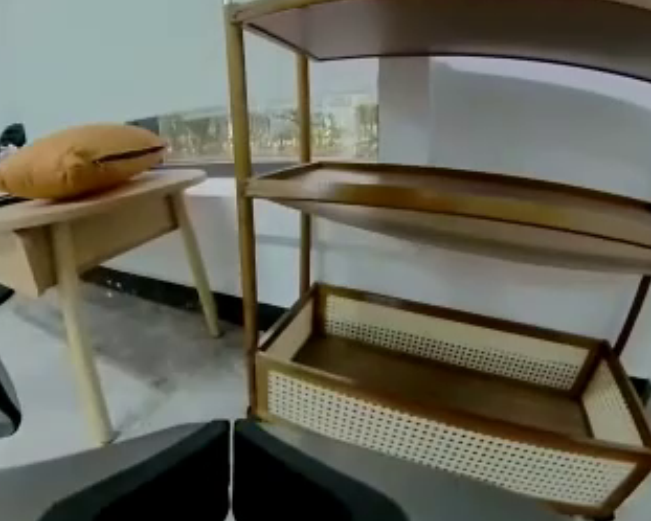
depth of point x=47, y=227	36 centimetres
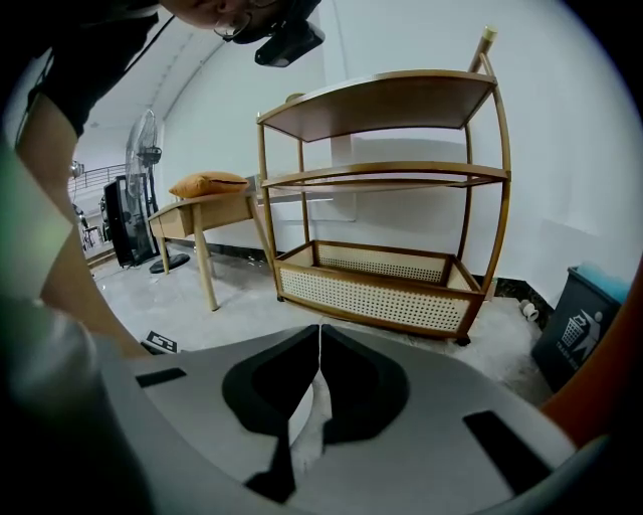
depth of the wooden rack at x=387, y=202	58 centimetres
